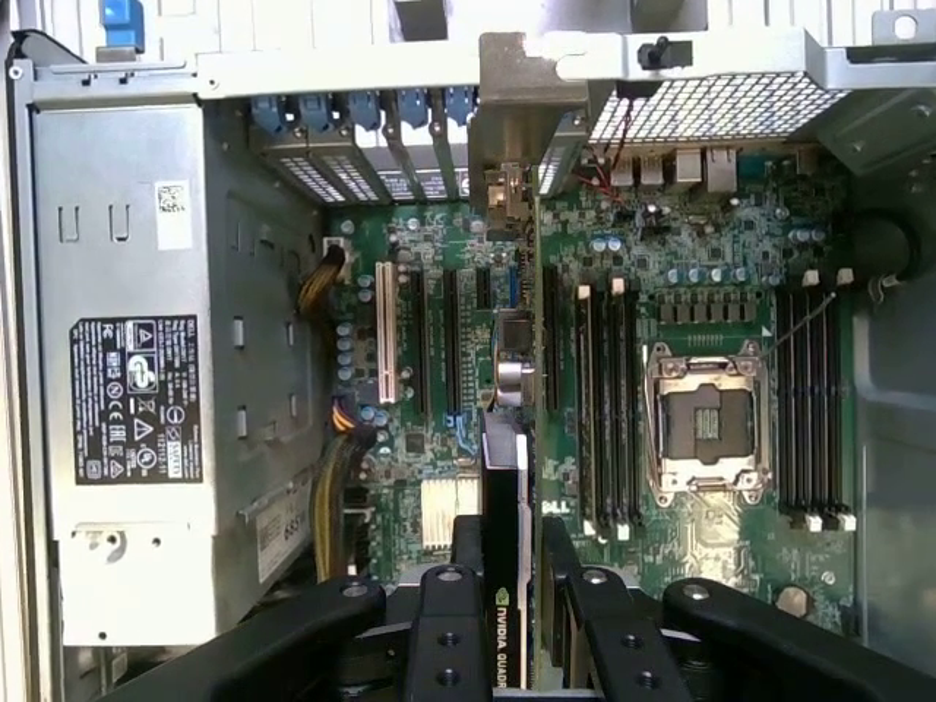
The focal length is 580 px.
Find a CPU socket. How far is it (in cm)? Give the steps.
Location: (707, 401)
Opposite edges: (706, 357), (710, 490)
Span in the image = √((710 − 706)² + (490 − 357)²) = 133 px
True span ≈ 8.3 cm
Distance = focal length × true span ÷ span in the image = 580 × 8.3 ÷ 133 = 36.2 cm
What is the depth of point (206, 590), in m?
0.225
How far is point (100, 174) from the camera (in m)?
0.217
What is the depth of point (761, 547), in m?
0.359
